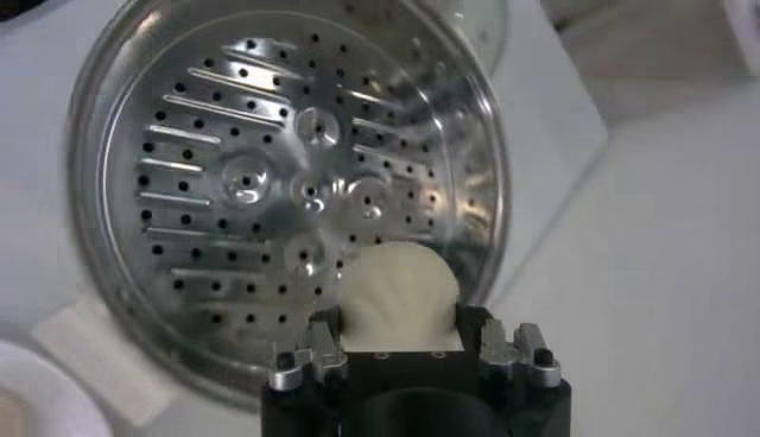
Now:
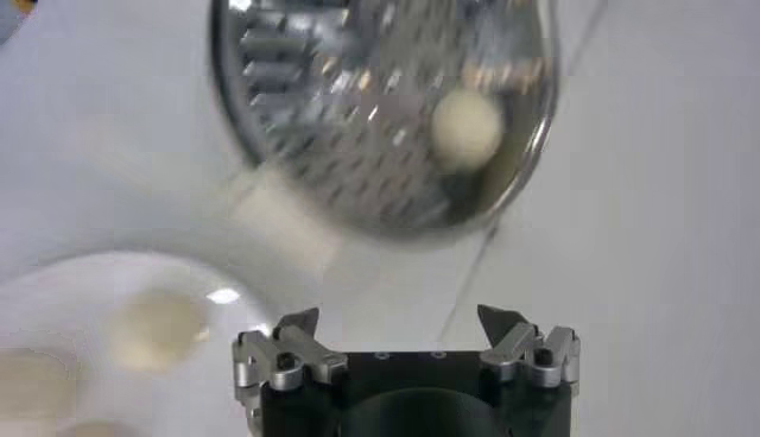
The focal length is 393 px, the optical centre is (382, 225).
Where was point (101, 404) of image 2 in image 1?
out of view
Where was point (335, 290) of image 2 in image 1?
[226, 417]
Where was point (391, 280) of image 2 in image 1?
hidden
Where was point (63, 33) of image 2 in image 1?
out of view
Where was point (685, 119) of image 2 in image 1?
[660, 304]
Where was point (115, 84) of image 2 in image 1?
[36, 142]
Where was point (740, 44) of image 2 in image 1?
[719, 238]
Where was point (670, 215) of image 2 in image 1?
[632, 418]
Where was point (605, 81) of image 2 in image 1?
[583, 241]
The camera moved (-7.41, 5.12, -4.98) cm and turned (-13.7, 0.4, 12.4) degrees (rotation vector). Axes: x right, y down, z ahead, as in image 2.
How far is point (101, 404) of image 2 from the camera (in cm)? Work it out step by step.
Same point in image 1: out of view, so can't triangulate
Depth by eye ~ 39.8 cm
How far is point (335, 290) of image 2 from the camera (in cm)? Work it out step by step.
Same point in image 1: (226, 417)
Lens distortion: small
With the camera's turn undone = (226, 417) rotated by (13.7, -0.4, -12.4) degrees = (268, 338)
Parallax in x = 268 - 335 = -67 px
Pixels from centre = 268 - 382 = -114 px
Depth = (focal length * move right - pixels from centre * move ahead) / parallax = (393 * (-7.41) - (-114) * (-4.98)) / (-67) = (-2912.13 - 567.72) / (-67) = -3479.85 / (-67) = 51.9 cm
